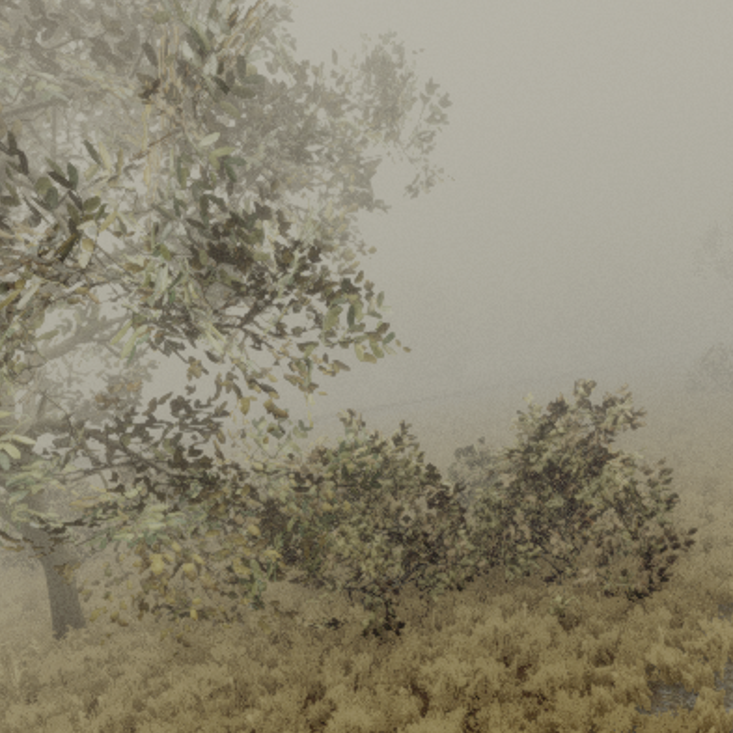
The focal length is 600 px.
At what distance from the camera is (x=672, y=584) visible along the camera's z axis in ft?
31.7

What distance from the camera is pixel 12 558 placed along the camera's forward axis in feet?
52.3

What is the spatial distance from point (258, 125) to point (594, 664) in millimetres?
9313

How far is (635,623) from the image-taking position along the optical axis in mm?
8178

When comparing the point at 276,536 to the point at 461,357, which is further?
the point at 461,357

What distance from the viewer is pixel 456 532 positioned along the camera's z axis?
10848 mm

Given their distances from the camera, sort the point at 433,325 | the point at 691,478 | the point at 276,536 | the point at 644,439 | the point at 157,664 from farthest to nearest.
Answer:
the point at 433,325, the point at 644,439, the point at 691,478, the point at 157,664, the point at 276,536

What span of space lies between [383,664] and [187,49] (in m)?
7.47

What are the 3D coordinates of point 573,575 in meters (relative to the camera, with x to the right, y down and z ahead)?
(3.70, 3.73, 9.83)

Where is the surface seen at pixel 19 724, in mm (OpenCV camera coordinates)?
(-4626, 4860, 8046)

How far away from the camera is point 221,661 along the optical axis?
904cm

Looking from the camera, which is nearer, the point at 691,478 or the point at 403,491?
the point at 403,491

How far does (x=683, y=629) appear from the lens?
785 centimetres

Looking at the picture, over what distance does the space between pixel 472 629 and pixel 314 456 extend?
11.7ft

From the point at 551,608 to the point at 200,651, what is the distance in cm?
571

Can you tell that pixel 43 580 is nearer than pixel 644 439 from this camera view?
Yes

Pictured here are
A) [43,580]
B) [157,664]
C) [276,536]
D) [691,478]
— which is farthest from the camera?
[691,478]

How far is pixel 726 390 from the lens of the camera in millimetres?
33491

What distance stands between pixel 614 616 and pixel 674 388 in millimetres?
32276
